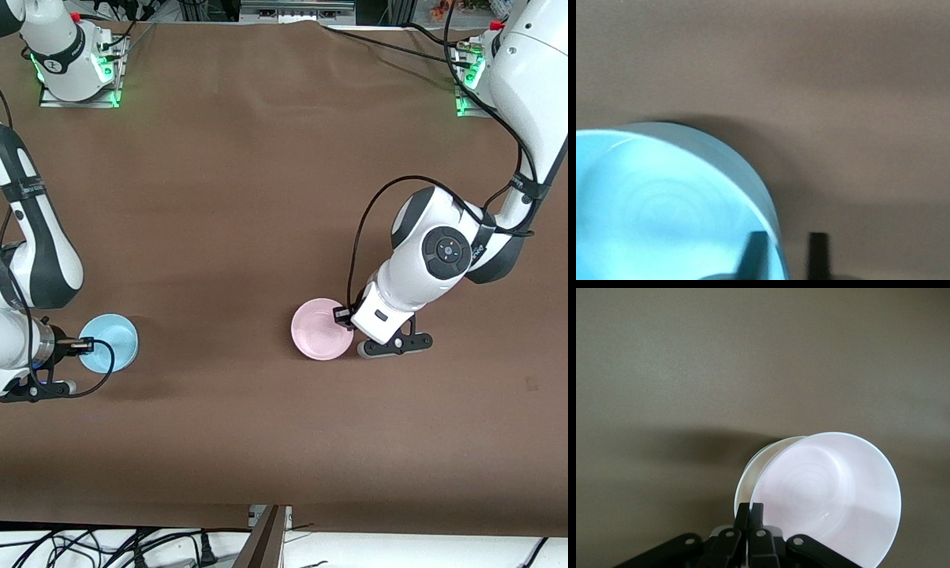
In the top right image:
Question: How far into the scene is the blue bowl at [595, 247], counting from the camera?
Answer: around 209 millimetres

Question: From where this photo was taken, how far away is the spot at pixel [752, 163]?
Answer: around 188 millimetres

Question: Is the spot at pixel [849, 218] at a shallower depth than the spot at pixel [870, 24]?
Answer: no

